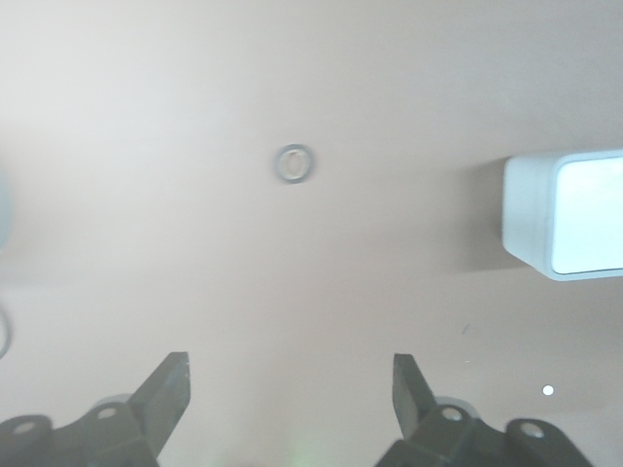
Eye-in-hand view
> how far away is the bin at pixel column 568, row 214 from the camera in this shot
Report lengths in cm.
42.3cm
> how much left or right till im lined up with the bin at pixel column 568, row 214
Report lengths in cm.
right: 29.7cm
